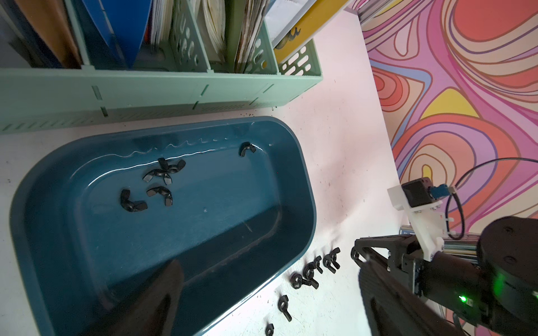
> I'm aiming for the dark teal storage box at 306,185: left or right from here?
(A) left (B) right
(B)
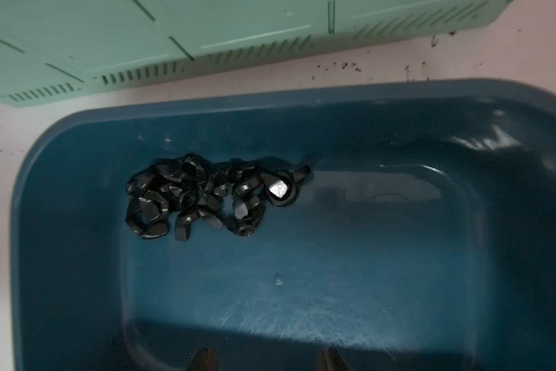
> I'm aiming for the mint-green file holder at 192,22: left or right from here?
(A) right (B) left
(B)
